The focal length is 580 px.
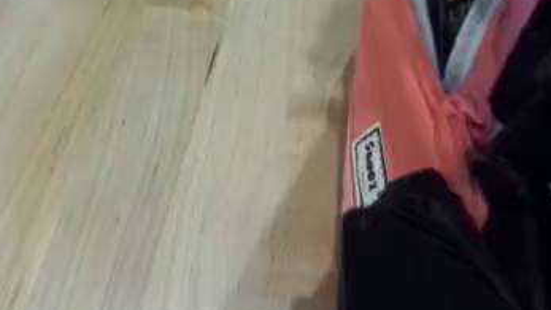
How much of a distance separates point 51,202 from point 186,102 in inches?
3.12

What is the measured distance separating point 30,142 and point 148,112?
56 millimetres

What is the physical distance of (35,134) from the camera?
0.29 meters

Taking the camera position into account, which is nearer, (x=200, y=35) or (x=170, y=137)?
(x=170, y=137)

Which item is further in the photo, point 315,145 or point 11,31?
point 11,31

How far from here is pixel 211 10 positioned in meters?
0.33

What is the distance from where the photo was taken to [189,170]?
282mm

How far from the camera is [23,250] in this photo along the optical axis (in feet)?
0.86

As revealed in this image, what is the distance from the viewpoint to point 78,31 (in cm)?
32.2

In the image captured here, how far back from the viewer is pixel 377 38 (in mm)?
230

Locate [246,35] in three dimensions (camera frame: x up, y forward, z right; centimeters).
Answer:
(6.7, 32.5, -1.6)

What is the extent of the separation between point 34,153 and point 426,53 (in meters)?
0.19

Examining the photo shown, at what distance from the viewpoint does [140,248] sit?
263 millimetres

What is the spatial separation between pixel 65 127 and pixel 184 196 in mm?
70

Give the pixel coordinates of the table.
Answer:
[61, 167]

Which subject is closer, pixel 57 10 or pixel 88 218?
pixel 88 218

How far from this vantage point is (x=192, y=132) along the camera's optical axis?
0.29m

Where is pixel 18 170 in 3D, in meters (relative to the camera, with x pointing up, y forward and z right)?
(-0.007, 0.279, -0.118)
